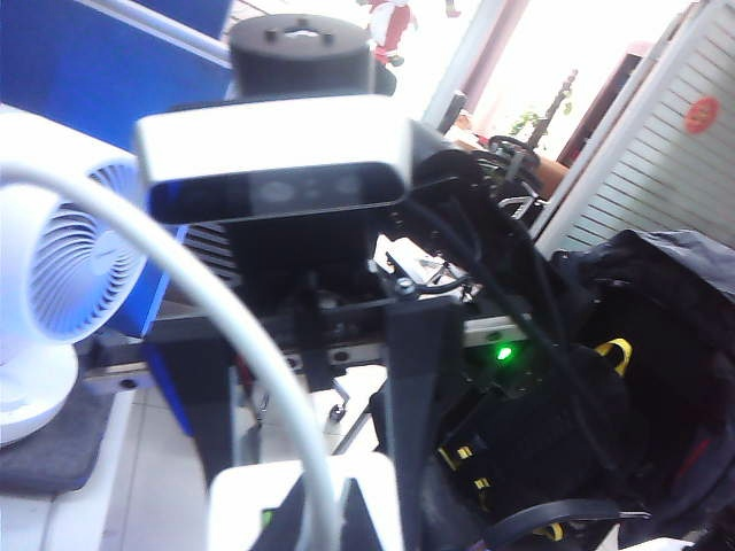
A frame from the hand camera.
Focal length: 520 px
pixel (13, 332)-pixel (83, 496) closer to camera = pixel (13, 332)
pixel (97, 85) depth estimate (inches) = 26.2
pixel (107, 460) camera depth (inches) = 24.0
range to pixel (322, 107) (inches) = 5.5
